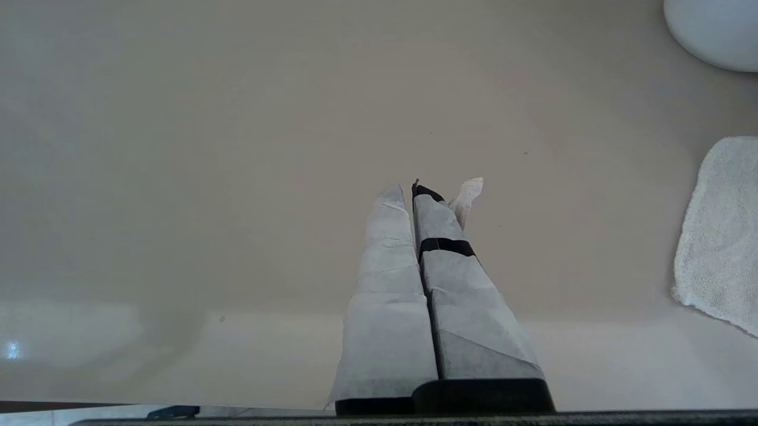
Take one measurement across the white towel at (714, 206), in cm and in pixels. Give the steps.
Physical size ≈ 12.0 cm
Opposite edges: (714, 145), (714, 318)
Apparent size = 318 − 145 = 173 px
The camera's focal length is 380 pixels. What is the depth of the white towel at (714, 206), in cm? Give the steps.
Depth = focal length × physical size ÷ apparent size = 380 × 12.0 ÷ 173 = 26.4 cm
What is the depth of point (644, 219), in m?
0.26
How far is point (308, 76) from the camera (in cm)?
27.8
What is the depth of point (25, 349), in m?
0.23
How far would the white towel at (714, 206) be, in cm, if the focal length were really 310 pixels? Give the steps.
Depth = focal length × physical size ÷ apparent size = 310 × 12.0 ÷ 173 = 21.5 cm
